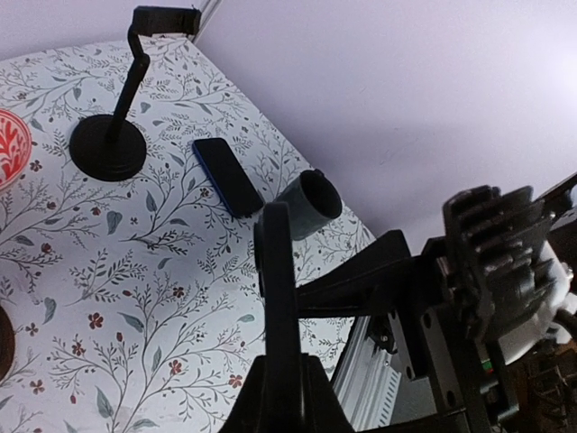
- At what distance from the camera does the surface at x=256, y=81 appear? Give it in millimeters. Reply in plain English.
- The z-distance from the camera to the surface at x=256, y=81 is 701 mm.
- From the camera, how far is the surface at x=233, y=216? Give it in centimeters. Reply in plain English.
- Along the camera's viewing axis, the surface at x=233, y=216 is 45.5 cm out.
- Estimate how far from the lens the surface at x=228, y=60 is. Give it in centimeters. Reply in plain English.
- The range from the camera to the surface at x=228, y=60 is 70.4 cm.
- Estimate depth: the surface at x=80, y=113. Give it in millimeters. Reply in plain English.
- The distance from the camera to the surface at x=80, y=113 is 364 mm.
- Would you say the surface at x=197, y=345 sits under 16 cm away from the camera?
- no
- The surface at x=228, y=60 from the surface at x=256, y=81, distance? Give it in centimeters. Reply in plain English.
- The straight-line distance between the surface at x=228, y=60 and the surface at x=256, y=81 is 9.7 cm.
